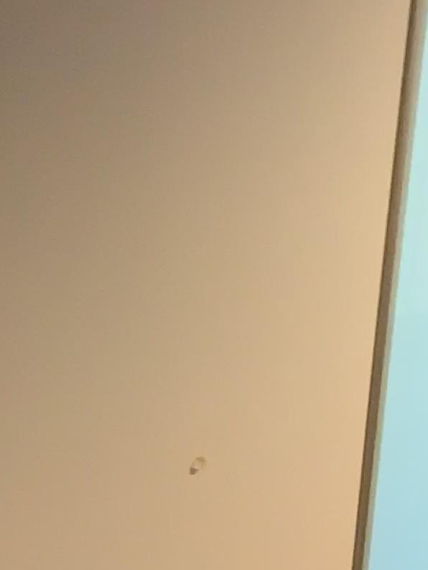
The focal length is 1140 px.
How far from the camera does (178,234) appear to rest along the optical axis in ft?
3.09

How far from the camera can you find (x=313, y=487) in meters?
1.18

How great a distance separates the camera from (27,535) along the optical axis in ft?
3.10

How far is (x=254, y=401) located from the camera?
1.07m

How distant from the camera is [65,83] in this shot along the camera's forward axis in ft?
2.70

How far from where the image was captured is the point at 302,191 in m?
1.02

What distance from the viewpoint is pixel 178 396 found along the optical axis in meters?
1.01

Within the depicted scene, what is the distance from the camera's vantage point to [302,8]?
946 millimetres
